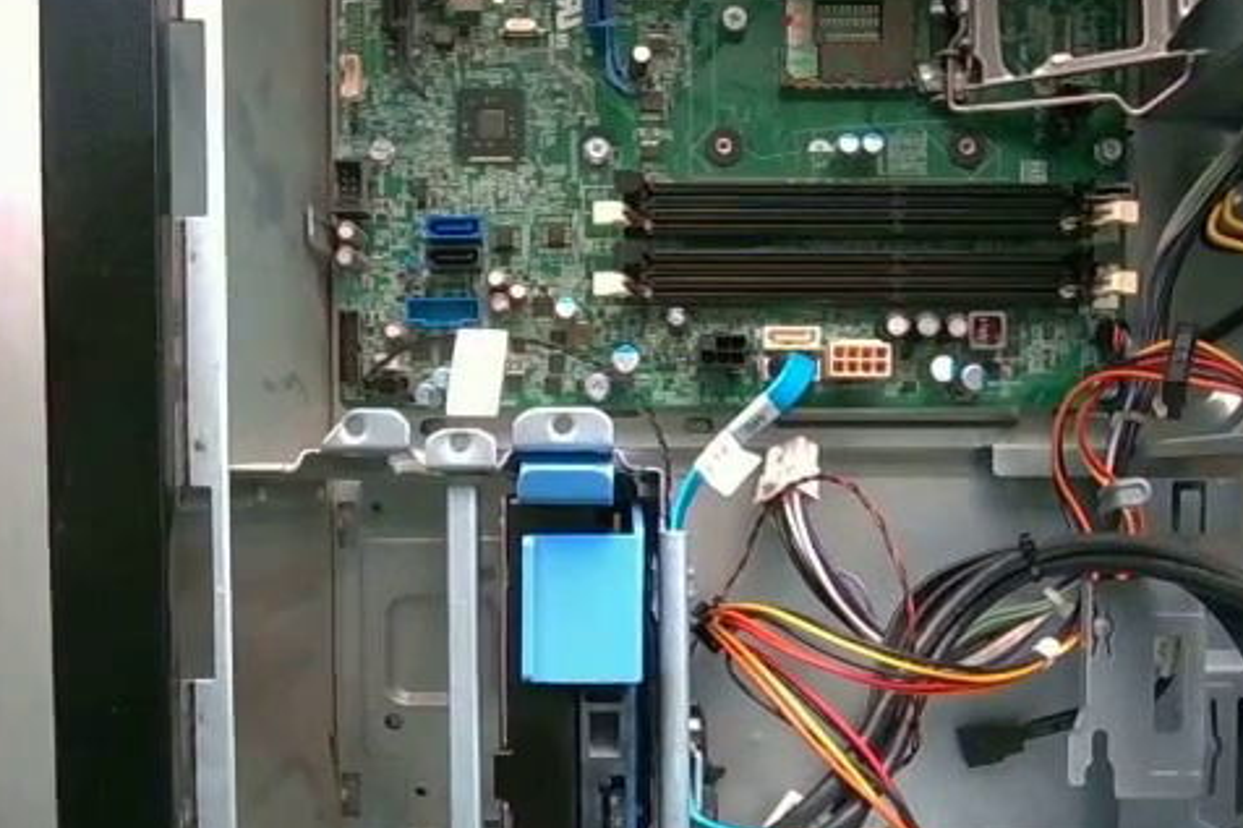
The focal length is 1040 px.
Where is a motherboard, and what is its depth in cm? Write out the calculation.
Pixel: (685, 134)
Edges: (338, 148), (1126, 148)
Apparent span = 1126 - 338 = 788 px
Actual span ~ 24.2 cm
Distance from the camera = focal length * actual span / apparent span = 1040 * 24.2 / 788 = 31.9 cm
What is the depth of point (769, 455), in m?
0.323
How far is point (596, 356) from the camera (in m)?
0.318
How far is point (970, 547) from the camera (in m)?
0.333
